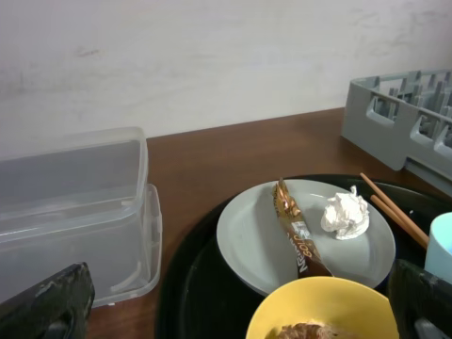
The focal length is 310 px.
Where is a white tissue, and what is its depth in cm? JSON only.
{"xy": [346, 219], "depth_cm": 32.8}
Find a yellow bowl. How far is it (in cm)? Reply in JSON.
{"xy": [330, 300], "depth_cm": 24.1}
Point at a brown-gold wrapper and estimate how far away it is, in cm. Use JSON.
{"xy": [310, 264], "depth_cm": 27.7}
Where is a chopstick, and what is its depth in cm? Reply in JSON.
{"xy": [383, 201], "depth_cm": 37.9}
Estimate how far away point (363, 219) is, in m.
0.336
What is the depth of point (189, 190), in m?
0.445
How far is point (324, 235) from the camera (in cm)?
34.7
